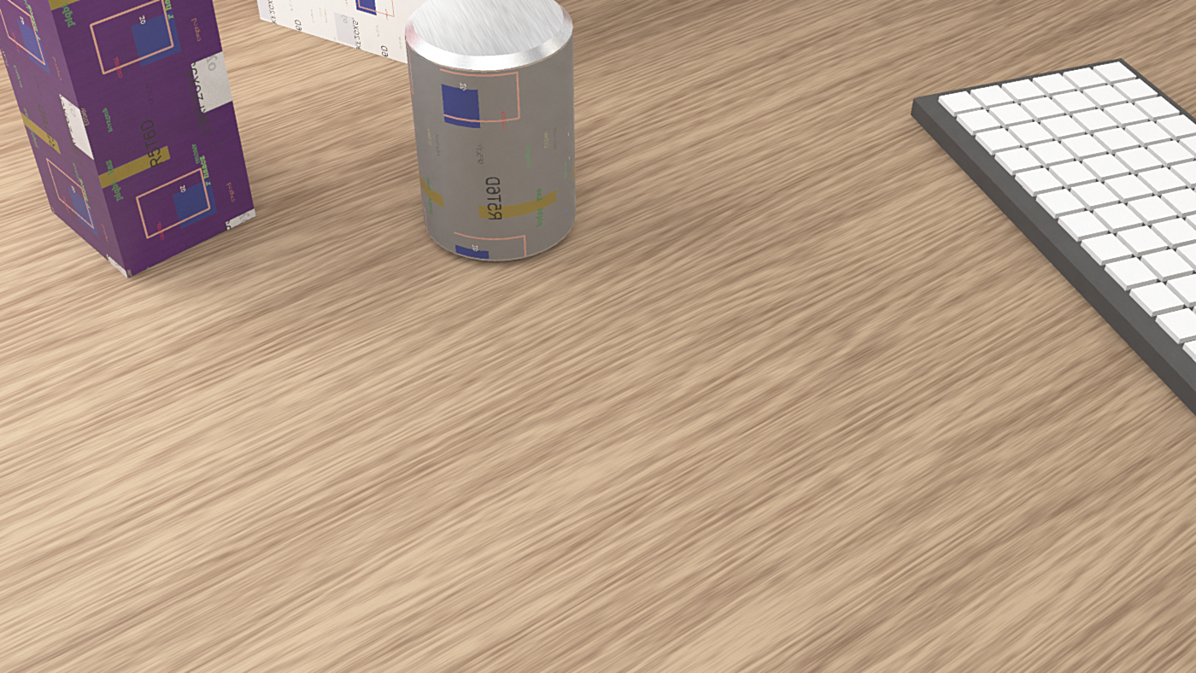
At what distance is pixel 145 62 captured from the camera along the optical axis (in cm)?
60.2

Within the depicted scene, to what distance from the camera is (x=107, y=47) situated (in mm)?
585

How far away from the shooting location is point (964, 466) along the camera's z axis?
0.559m

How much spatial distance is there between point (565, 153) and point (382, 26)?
0.207 m

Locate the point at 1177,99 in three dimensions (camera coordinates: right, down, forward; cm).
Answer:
(31.9, -13.1, 76.9)

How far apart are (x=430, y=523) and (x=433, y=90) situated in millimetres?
190

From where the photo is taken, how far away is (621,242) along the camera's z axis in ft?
2.202

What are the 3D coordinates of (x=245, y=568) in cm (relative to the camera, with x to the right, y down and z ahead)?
(-13.2, 8.7, 52.1)

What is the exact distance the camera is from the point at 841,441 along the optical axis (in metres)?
0.570

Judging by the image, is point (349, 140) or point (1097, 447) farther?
point (349, 140)

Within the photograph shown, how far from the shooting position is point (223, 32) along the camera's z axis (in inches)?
32.54

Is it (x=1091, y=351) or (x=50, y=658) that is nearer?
(x=50, y=658)

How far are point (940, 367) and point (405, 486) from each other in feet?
0.771

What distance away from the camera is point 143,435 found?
1.882ft

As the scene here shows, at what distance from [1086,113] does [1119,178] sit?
59mm

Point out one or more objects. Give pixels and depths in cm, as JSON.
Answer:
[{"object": "can", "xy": [494, 125], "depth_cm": 60.5}]

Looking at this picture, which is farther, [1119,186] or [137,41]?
[1119,186]

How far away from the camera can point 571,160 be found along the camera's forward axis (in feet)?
2.134
